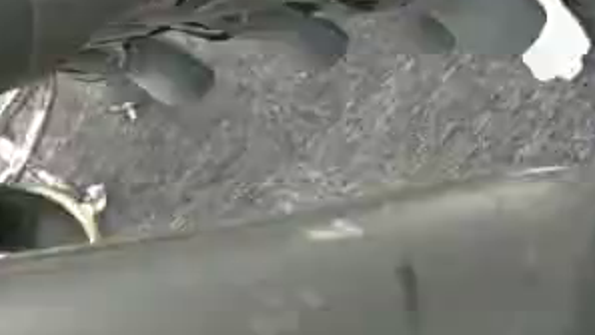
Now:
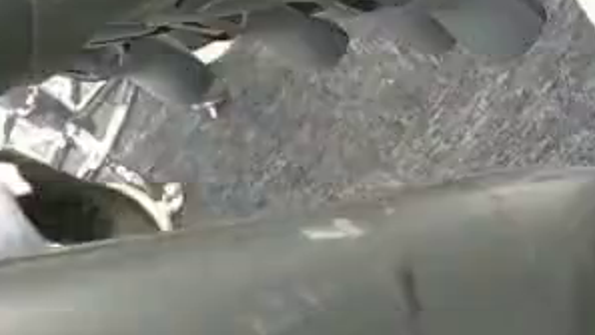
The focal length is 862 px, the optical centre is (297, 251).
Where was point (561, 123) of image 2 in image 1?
[466, 106]
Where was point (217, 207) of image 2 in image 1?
[140, 206]
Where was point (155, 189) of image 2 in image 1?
[78, 192]
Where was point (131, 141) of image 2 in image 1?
[51, 146]
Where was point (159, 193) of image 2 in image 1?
[82, 195]
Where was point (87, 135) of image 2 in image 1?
[6, 142]
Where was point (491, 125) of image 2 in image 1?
[401, 111]
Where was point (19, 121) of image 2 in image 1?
out of view
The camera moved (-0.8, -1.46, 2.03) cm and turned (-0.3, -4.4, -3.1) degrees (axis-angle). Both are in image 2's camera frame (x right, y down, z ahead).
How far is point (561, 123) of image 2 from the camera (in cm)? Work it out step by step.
Same point in image 1: (466, 106)
Lens distortion: small
Corrected for the turn = (466, 106) rotated by (0.3, 4.4, 3.1) degrees = (544, 110)
Parallax in x = 544 - 561 = -17 px
Pixels from centre = 544 - 297 = 247 px
Depth = (focal length × move right - pixels from centre × move ahead) / parallax = (862 × (-0.8) - 247 × 2.03) / (-17) = (-689.6 - 501.41) / (-17) = -1191.01 / (-17) = 70.1 cm
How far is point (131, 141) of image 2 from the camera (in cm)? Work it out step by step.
Same point in image 1: (51, 146)
Lens distortion: small
Corrected for the turn = (51, 146) rotated by (0.3, 4.4, 3.1) degrees = (127, 132)
Parallax in y = 132 - 141 = -9 px, too small to triangulate
Depth ≈ 104.1 cm
